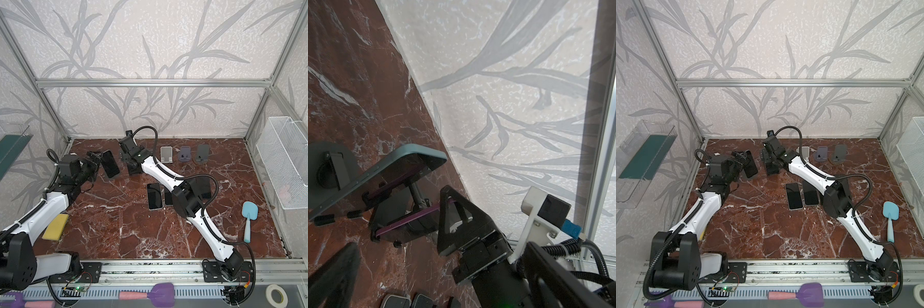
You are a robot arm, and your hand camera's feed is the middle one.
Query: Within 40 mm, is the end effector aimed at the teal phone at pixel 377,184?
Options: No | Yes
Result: No
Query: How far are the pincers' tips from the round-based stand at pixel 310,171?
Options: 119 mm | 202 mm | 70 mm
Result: 202 mm
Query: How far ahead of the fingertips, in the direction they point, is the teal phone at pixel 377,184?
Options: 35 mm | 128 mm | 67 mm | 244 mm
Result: 67 mm
